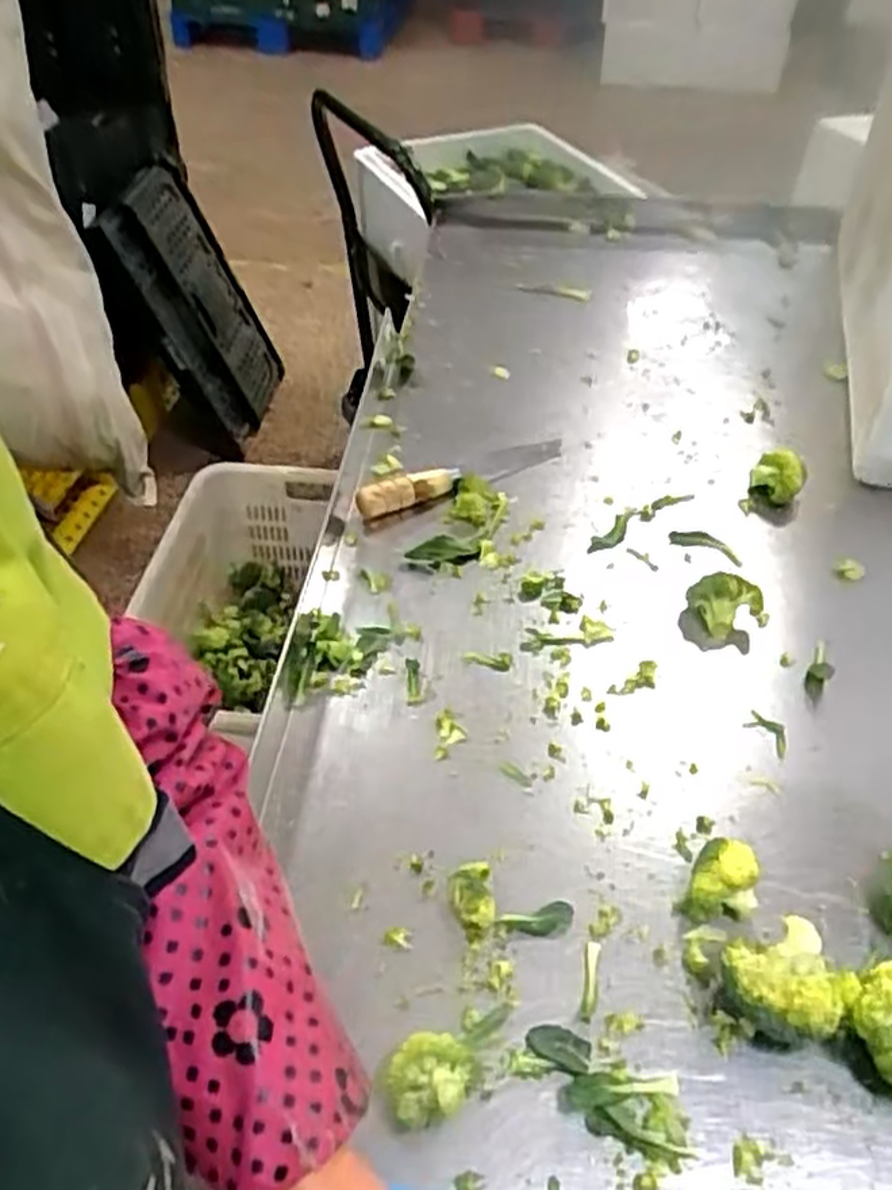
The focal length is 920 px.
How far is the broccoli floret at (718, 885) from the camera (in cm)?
53.4
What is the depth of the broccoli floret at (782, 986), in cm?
48.2
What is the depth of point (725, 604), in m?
0.68
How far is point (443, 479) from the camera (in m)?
0.80
